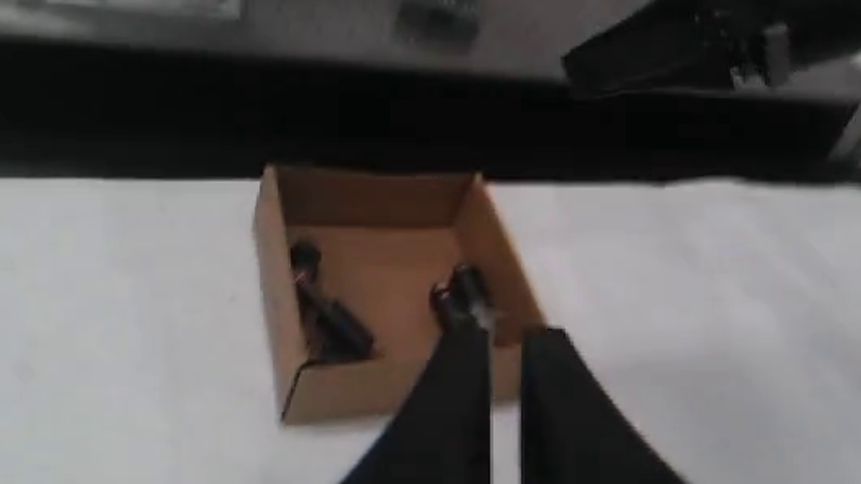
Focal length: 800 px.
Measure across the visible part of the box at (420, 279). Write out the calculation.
True size ≈ 16.7 cm
Edges: (264, 298), (522, 268)
Size in pixels = √((522 - 264)² + (298 - 268)²) = 260 px
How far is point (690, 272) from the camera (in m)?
0.726
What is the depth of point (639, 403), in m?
0.565
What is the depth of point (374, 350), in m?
0.503
